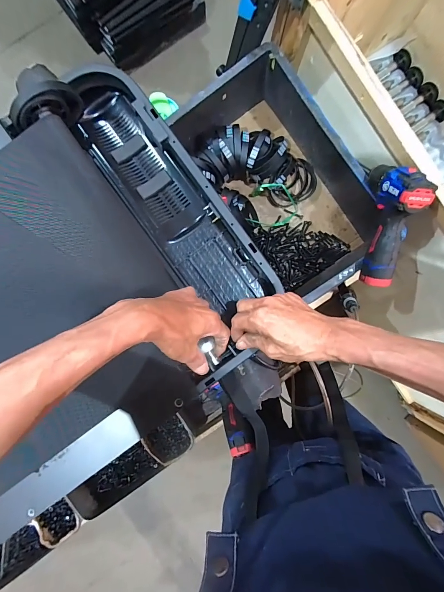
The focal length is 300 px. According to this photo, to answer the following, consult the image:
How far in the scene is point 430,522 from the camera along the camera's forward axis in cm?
23.8

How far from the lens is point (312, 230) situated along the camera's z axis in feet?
2.453

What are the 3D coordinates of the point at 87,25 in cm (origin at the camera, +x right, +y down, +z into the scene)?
(-48.8, -98.4, 108.6)

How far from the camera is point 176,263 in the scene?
1.521 feet

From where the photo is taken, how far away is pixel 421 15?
90.0 cm

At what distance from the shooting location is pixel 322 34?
0.522 m

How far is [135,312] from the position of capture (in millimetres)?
302

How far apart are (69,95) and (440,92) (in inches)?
45.04

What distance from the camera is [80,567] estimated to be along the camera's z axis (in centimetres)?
132.3

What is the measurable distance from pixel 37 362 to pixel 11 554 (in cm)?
79.6

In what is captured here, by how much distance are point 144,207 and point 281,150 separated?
0.371m

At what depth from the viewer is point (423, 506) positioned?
24.7cm

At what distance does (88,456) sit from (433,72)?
1.394 m

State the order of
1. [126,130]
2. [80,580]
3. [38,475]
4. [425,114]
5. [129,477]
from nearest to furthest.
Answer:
[38,475] → [126,130] → [129,477] → [425,114] → [80,580]

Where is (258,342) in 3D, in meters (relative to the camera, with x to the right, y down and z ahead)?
(0.048, 0.061, 0.394)

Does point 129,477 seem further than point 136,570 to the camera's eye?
No

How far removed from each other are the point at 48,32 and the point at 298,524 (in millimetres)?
2009

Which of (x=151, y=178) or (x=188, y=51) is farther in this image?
(x=188, y=51)

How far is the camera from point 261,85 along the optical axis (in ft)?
2.247

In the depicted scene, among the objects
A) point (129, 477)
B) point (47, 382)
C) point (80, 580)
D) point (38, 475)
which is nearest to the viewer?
point (47, 382)

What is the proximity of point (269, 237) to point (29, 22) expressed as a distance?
1584mm

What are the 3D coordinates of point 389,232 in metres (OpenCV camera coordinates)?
(0.294, -0.112, 0.524)

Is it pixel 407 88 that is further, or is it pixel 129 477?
pixel 407 88
